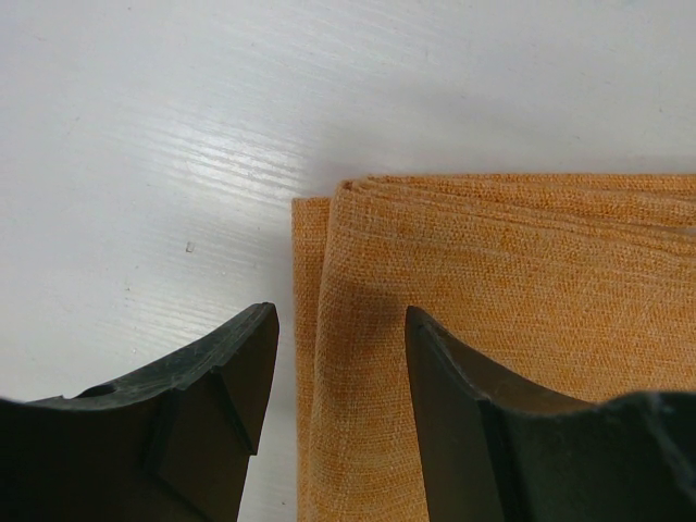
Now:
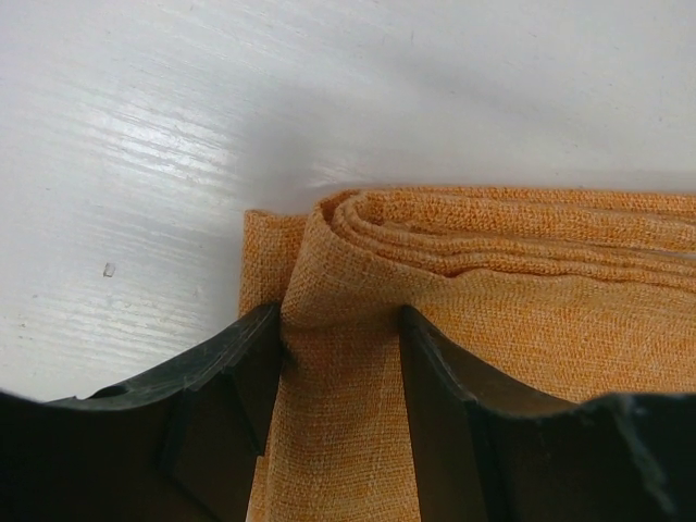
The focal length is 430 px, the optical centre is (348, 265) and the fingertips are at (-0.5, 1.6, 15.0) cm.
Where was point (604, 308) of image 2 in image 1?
[599, 279]
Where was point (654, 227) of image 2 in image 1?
[645, 203]
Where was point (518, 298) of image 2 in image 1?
[520, 275]
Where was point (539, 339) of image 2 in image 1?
[543, 312]
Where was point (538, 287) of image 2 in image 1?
[539, 264]
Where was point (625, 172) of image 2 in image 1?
[627, 159]
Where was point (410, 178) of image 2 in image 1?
[433, 170]
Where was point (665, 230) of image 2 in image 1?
[656, 205]
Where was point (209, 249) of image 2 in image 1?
[265, 231]
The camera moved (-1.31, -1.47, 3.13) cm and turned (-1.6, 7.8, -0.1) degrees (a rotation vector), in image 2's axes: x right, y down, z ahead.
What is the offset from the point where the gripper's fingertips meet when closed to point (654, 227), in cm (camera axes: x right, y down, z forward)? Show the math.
Match in image 1: (645, 203)
Lens distortion: small
With the camera's turn undone = (645, 203) rotated by (1.6, -7.8, 0.1) degrees = (567, 196)
Parallax in x = 567 - 654 = -87 px
Pixels from centre = 567 - 348 = 219 px
Depth = (focal length * move right - pixels from centre * move ahead) / parallax = (430 * (-1.31) - 219 * 3.13) / (-87) = (-563.3 - 685.47) / (-87) = -1248.77 / (-87) = 14.4 cm
Right of the camera ~ 10.5 cm
Down from the camera ~ -1.3 cm
Offset = (right, down, depth) - fingertips = (10.5, -1.3, 14.4) - (-0.5, 1.6, 15.0) = (11.0, -2.9, -0.6) cm
Between the fingers? no
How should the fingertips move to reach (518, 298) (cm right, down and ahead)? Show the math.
Match in image 1: (520, 275)
Lens distortion: small
With the camera's turn undone = (520, 275) rotated by (1.6, -7.8, 0.1) degrees = (455, 263)
Parallax in x = 455 - 518 = -63 px
Pixels from centre = 455 - 348 = 107 px
Depth = (focal length * move right - pixels from centre * move ahead) / parallax = (430 * (-1.31) - 107 * 3.13) / (-63) = (-563.3 - 334.91) / (-63) = -898.21 / (-63) = 14.3 cm
Right of the camera = (x - centre x) * depth / focal length = (518 - 348) * 14.3 / 430 = 5.7 cm
Down from the camera = (y - centre y) * depth / focal length = (298 - 265) * 14.3 / 430 = 1.1 cm
Offset = (right, down, depth) - fingertips = (5.7, 1.1, 14.3) - (-0.5, 1.6, 15.0) = (6.2, -0.5, -0.7) cm
Between the fingers? no
